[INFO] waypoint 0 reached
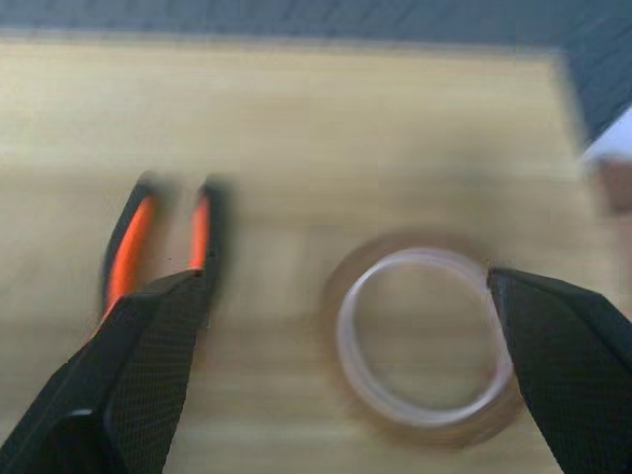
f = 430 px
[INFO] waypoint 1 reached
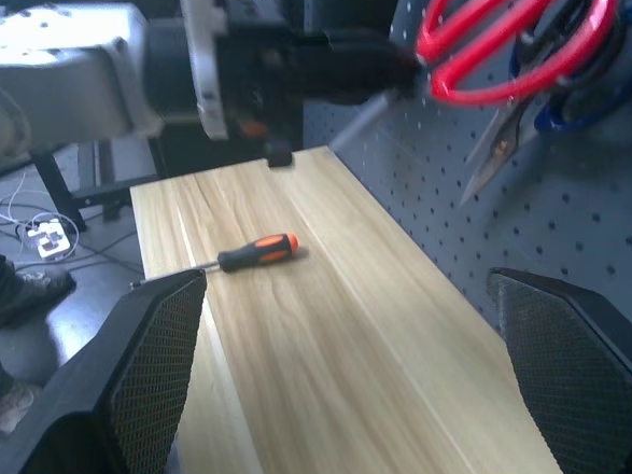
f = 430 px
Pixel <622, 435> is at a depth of 0.063 m.
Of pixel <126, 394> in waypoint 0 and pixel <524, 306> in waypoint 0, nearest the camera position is pixel <126, 394> in waypoint 0.
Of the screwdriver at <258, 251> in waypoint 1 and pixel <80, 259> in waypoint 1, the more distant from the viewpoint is pixel <80, 259> in waypoint 1.
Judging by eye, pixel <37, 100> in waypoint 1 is 0.202 m from the camera.
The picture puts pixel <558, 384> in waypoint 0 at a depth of 0.077 m.
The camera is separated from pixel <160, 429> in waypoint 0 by 0.070 m.
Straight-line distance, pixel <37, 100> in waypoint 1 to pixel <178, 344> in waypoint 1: 0.183 m.
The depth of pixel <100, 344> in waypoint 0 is 0.064 m.
